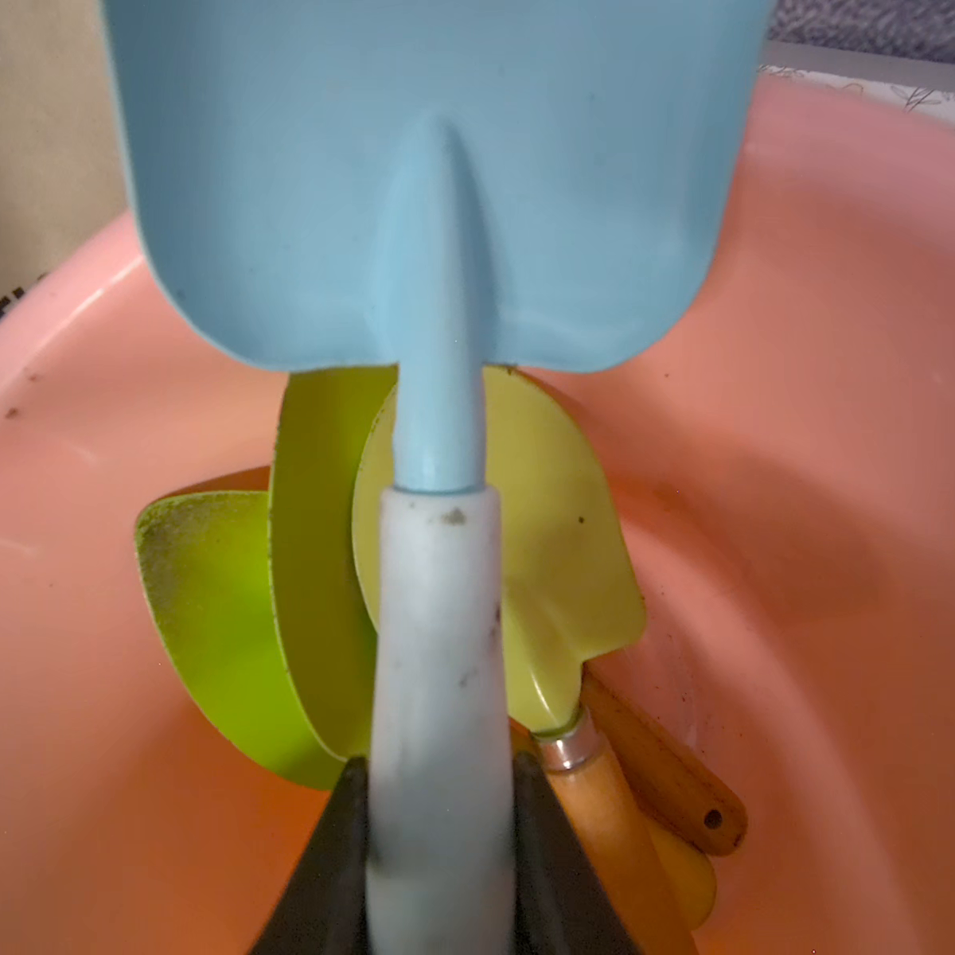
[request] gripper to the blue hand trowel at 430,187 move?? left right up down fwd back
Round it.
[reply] 0.00 meters left / 0.09 meters up / 0.01 meters forward
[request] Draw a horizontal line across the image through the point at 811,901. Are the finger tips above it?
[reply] yes
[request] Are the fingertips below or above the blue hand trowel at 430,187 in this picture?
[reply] below
